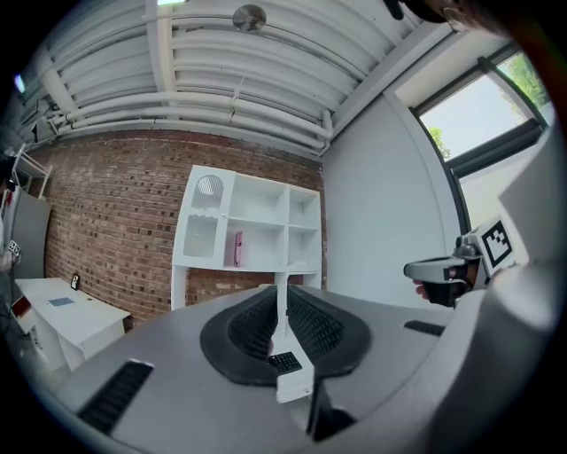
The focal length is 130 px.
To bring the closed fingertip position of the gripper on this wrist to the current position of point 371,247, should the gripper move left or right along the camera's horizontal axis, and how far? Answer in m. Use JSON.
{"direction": "right", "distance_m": 0.690}

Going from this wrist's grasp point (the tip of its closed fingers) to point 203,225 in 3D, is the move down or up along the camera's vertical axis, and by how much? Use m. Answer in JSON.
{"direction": "up", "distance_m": 0.050}

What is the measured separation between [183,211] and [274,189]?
67.2 cm

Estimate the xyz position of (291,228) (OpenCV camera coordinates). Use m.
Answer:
(0.064, 0.025, 1.009)

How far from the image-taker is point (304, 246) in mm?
1193

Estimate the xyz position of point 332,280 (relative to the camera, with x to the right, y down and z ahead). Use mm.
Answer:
(501, 567, 1258)

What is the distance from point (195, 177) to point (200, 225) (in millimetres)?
322

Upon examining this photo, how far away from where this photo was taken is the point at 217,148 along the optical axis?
116.2cm

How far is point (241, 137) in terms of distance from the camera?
1.27m

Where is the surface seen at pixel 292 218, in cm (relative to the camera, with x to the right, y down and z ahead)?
(8.8, -6.2, 125.5)

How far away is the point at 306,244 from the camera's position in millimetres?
1172

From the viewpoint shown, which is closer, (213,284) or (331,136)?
(213,284)

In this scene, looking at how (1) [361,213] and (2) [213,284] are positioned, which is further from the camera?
(1) [361,213]

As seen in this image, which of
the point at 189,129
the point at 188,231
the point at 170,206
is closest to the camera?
the point at 188,231

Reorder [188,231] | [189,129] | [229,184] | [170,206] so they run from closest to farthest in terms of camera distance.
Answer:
[188,231]
[229,184]
[170,206]
[189,129]

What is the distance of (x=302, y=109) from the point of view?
4.003 ft

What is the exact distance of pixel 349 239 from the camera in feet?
3.80

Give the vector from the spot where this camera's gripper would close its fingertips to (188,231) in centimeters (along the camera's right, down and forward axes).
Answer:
(-56.3, -1.4, 57.5)

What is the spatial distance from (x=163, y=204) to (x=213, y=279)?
0.75 metres

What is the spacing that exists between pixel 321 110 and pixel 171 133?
1687 mm

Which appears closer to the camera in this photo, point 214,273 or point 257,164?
point 214,273

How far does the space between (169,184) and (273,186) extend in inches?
36.01

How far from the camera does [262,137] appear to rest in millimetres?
1246

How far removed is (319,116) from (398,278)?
1.78 metres

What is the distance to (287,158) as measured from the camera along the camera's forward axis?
4.822 feet

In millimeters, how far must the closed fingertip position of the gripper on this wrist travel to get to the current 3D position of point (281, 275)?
875

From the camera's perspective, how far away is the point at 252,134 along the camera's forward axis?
1.19m
